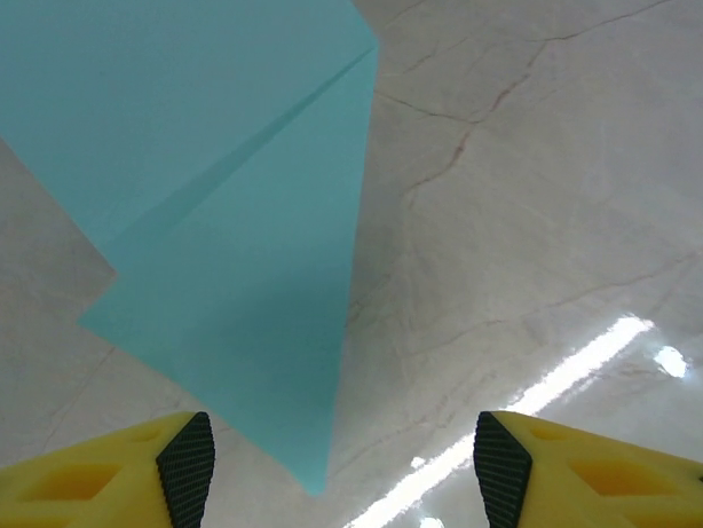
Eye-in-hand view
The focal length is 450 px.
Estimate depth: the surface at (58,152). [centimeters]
14.4 centimeters
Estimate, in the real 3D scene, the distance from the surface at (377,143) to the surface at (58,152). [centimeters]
10.5 centimeters
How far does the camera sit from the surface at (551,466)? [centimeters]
6.6 centimeters
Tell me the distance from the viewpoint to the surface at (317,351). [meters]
0.146 meters
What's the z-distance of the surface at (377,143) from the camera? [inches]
5.8 inches
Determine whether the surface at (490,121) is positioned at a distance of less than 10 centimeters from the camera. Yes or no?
no
